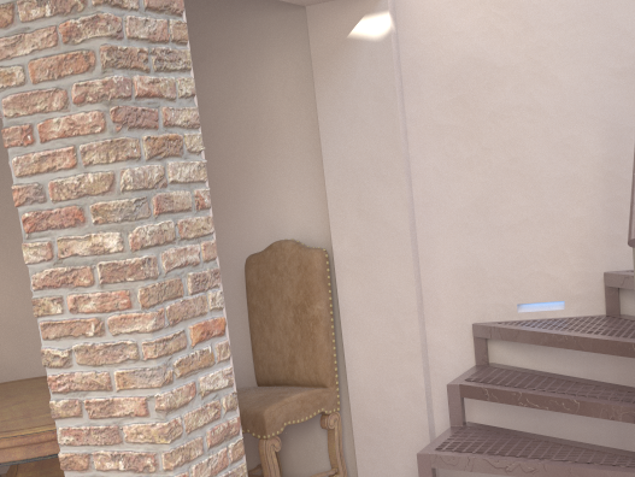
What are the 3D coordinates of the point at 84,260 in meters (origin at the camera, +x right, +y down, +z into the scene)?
(-0.65, 0.06, 3.07)

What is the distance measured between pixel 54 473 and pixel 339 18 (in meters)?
2.35

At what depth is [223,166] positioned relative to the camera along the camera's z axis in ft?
18.0

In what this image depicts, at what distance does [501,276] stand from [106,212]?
242 cm

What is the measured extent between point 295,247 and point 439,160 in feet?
2.52

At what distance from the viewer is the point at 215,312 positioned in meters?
3.34

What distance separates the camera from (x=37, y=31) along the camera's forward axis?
305 cm

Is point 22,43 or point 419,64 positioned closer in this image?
point 22,43

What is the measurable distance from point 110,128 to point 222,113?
2494 mm

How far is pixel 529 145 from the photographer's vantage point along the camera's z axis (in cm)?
489

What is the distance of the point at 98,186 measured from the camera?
3.02m

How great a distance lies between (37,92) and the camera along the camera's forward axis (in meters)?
3.07

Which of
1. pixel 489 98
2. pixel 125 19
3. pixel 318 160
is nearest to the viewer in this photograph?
pixel 125 19

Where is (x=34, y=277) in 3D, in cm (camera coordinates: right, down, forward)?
(-81, 11, 314)

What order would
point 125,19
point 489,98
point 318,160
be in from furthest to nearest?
1. point 318,160
2. point 489,98
3. point 125,19

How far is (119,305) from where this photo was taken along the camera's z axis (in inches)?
119

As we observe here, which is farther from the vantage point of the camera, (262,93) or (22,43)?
(262,93)

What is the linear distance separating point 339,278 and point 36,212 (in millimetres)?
2280

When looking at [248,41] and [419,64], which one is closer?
[419,64]

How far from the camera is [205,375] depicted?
3.23 m

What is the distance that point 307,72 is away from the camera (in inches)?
208

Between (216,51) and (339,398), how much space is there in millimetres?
1751

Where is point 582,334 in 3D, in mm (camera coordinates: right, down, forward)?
(1039, 376, 4326)
